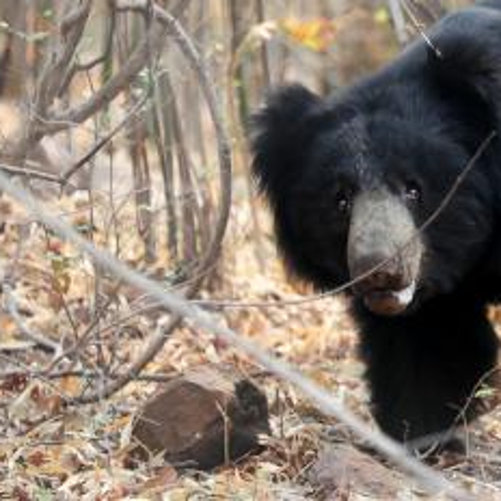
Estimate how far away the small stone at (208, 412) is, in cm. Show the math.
Edge pixels: (133, 420), (269, 420)
Physical size ≈ 27.7 cm
Size in the image = 269 - 133 = 136 px
Focal length ≈ 3820 px
Depth = focal length * physical size / size in the image = 3820 * 27.7 / 136 = 778.0 cm
